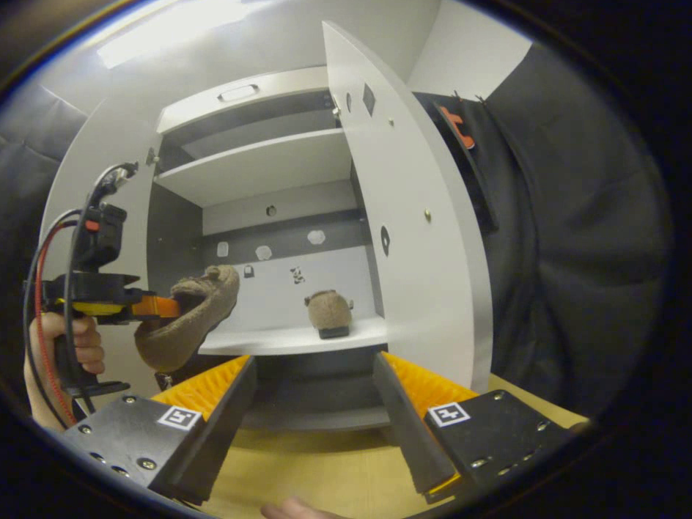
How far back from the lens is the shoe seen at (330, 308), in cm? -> About 39.0 cm.
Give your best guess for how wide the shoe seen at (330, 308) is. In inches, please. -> About 2.9 in.
